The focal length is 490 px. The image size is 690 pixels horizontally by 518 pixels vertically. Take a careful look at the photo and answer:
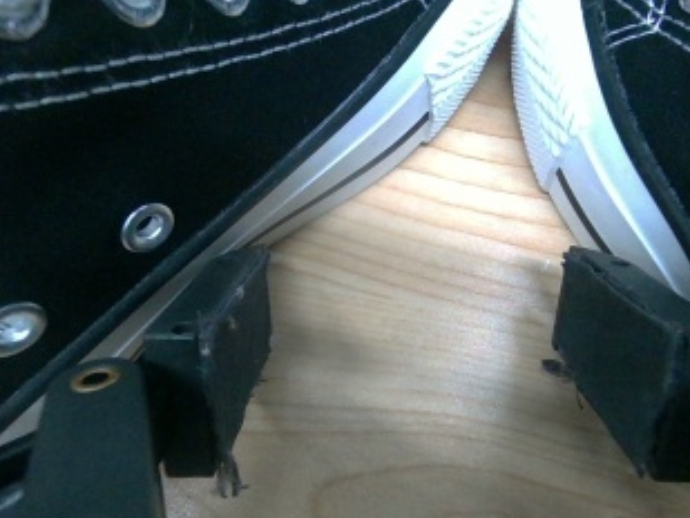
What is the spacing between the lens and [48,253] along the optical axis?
7.3 centimetres

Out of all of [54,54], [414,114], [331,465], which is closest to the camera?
[54,54]

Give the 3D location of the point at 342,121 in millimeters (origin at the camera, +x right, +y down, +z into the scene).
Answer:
(0, -32, 113)

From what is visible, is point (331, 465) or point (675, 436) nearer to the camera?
point (675, 436)

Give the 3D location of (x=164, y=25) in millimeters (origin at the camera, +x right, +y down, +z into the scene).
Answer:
(-31, -40, 83)

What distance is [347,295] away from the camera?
0.130 metres

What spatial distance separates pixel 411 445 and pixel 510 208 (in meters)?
0.066

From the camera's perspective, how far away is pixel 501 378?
122 millimetres

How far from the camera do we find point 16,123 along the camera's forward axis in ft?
0.212

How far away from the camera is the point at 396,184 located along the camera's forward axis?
0.422 feet

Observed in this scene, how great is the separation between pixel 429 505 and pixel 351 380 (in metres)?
0.037

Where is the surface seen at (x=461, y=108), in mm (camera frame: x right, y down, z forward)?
(34, -44, 140)

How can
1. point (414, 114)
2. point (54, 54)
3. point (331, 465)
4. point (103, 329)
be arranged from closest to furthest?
point (54, 54), point (103, 329), point (414, 114), point (331, 465)

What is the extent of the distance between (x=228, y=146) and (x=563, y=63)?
0.221 ft

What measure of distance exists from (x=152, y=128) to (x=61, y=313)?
0.035 meters

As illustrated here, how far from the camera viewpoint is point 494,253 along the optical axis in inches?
4.71

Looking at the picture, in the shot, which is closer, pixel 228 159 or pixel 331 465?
pixel 228 159

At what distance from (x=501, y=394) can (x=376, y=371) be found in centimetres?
3.2

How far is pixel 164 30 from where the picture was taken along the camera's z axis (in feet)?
0.273

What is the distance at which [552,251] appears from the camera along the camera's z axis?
0.386 feet

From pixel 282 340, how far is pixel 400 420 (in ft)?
0.125

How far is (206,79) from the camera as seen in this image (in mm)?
91

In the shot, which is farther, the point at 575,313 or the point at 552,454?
the point at 552,454
